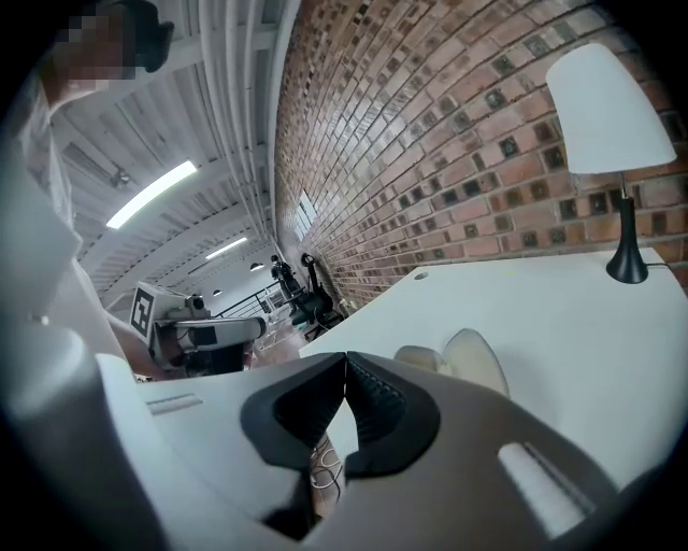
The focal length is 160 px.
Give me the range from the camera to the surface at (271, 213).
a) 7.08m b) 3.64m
b) 3.64m
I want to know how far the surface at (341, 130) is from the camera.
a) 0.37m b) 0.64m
b) 0.64m
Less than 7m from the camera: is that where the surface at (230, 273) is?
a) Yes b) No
a) Yes
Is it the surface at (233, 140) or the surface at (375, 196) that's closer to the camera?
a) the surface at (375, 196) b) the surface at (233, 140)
a) the surface at (375, 196)
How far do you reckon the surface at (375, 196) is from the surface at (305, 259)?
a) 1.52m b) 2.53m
a) 1.52m
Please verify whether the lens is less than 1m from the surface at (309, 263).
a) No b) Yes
a) No
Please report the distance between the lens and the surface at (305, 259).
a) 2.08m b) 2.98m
a) 2.08m
